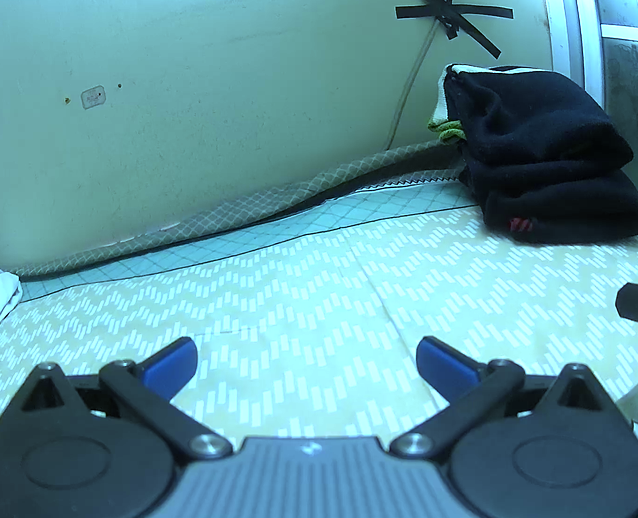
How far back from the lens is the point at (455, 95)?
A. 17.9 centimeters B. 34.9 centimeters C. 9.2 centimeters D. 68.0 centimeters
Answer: B.
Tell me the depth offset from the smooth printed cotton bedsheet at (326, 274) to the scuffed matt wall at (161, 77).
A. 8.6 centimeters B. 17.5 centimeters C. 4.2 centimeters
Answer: A.
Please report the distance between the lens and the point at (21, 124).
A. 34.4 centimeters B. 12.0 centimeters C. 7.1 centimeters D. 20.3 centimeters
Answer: A.
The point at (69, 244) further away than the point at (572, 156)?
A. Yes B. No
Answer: A.
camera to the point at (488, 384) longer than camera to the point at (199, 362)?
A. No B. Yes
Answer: A.
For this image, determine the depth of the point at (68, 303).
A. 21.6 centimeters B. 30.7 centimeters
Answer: B.
